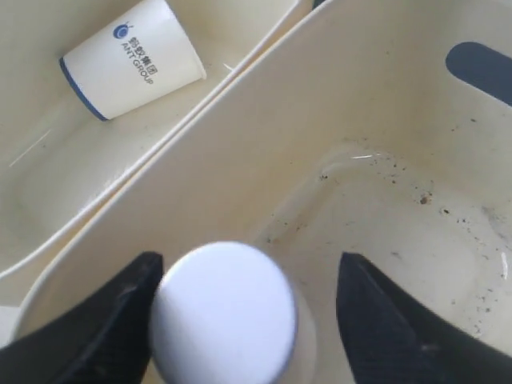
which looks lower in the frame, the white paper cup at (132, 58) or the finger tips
the finger tips
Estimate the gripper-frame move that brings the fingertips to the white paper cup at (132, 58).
8.1 cm to the left; 5.2 cm up; 18.3 cm forward
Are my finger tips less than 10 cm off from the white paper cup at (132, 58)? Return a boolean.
false
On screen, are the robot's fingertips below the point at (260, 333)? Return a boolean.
false
